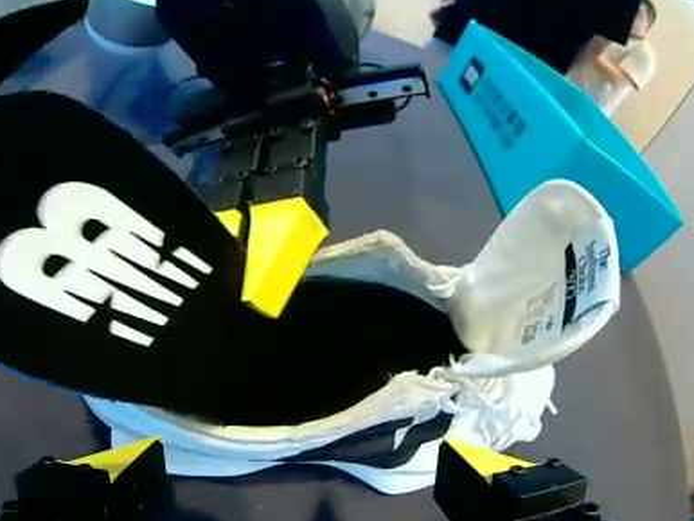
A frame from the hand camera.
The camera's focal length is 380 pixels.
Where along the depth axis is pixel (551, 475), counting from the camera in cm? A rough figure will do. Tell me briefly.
7 cm.
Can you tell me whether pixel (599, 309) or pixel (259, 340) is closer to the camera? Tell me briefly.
pixel (599, 309)
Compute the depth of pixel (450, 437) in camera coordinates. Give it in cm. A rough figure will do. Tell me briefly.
That's 18 cm.
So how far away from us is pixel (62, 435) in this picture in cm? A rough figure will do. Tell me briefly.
Approximately 14 cm.
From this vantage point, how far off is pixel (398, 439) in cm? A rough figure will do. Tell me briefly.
16 cm from the camera.
